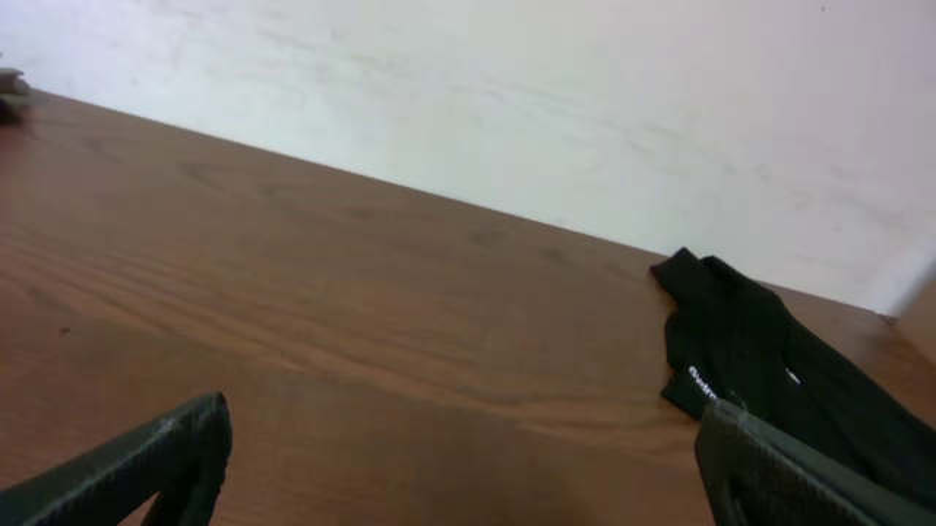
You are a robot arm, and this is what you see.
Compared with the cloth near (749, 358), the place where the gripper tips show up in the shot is lower.
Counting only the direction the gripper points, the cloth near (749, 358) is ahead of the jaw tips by 28.4 centimeters.
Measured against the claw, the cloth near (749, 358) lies right.
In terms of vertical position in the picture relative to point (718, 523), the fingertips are further up.
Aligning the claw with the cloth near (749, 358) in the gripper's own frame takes 25.8 centimeters to the right and 18.8 centimeters down.
